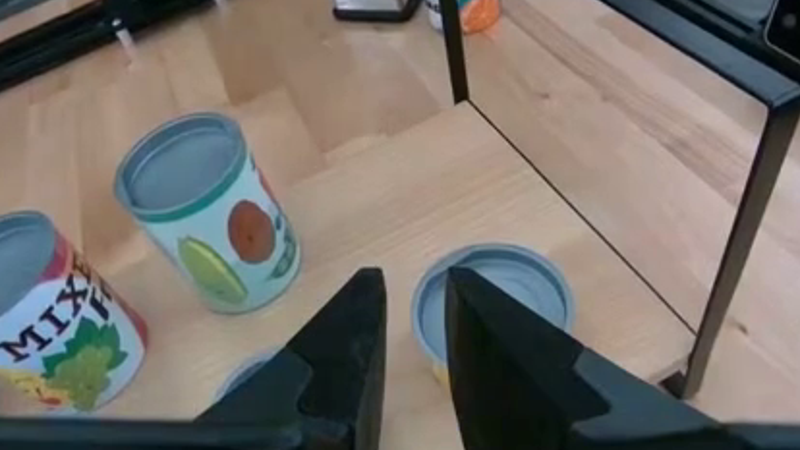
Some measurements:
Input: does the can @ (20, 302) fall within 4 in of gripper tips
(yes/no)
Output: No
